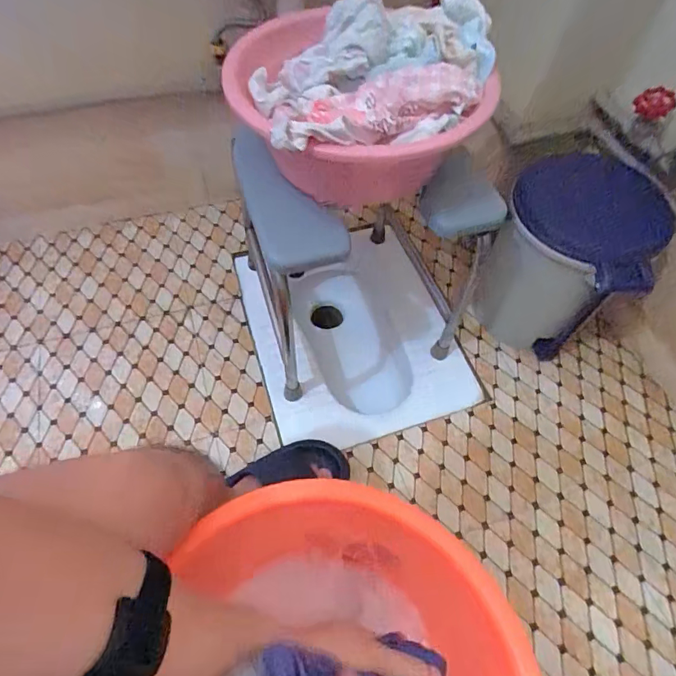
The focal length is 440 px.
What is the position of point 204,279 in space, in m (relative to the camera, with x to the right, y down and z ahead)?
(-0.299, -0.131, 0.976)

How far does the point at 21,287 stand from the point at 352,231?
0.751m

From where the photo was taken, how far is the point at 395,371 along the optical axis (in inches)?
36.40

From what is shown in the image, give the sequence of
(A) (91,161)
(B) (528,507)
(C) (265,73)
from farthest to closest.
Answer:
(A) (91,161) > (B) (528,507) > (C) (265,73)

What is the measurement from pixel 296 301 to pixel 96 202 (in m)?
0.526

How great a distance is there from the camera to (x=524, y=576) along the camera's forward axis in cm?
68.9

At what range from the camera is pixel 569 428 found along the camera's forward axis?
817 millimetres

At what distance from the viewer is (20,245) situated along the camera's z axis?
989 mm

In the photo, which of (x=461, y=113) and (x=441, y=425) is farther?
(x=441, y=425)

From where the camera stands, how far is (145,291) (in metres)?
0.961

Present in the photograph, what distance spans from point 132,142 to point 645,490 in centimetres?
119.3

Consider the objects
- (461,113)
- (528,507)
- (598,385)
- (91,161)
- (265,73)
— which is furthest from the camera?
(91,161)

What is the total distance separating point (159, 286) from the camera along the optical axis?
3.175 feet

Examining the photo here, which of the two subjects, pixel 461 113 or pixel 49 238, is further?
pixel 49 238

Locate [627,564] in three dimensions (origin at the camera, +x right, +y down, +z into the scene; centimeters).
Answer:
(46.2, 36.2, 69.9)

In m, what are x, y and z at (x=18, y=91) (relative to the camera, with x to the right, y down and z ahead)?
(-0.614, -0.473, 0.841)

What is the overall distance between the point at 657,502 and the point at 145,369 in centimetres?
95.5

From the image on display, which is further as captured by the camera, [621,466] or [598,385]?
[598,385]

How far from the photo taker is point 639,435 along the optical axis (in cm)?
80.9

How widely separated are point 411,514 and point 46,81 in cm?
100.6

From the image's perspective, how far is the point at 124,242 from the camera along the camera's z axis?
3.340 ft

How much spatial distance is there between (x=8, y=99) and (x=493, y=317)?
1.046 meters

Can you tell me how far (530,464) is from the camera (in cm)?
78.4
